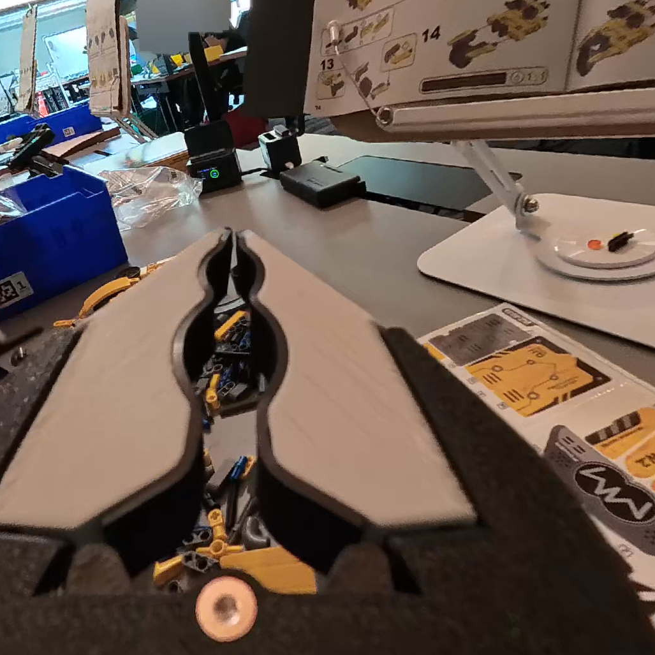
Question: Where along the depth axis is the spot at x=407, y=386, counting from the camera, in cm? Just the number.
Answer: 8.9

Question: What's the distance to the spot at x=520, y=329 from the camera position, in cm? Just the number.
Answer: 35.7

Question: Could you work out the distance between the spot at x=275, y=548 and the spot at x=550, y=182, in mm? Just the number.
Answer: 453

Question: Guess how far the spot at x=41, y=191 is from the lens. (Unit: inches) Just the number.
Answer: 26.1

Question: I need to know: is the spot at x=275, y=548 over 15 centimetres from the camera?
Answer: yep

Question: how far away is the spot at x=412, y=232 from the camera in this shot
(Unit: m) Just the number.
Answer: 0.508

